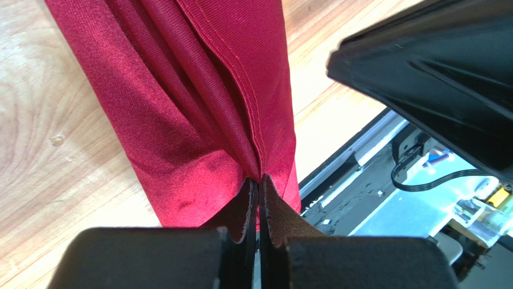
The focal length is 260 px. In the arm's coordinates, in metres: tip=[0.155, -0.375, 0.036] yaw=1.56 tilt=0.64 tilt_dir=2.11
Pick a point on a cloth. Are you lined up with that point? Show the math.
Cloth: pixel (182, 58)
Spot straight below the gripper: (243, 164)
Gap right in the picture ≈ -0.030 m
Gap up in the picture ≈ 0.068 m
Picture right, in the arm's axes = (cos(yaw), sin(yaw)) = (cos(1.56), sin(1.56)) = (0.011, 1.000)
Picture up, in the arm's axes = (-sin(yaw), cos(yaw)) = (-1.000, 0.011)
Move = gap right * picture right + gap up * picture up = -0.030 * (0.011, 1.000) + 0.068 * (-1.000, 0.011) = (-0.068, -0.029) m
Goal = tip + move = (0.155, -0.375) + (-0.068, -0.029) = (0.087, -0.404) m
Length of the move = sqrt((-0.068)^2 + (-0.029)^2) = 0.074 m
Lined up (within 0.02 m)? 0.074 >= 0.02, so no
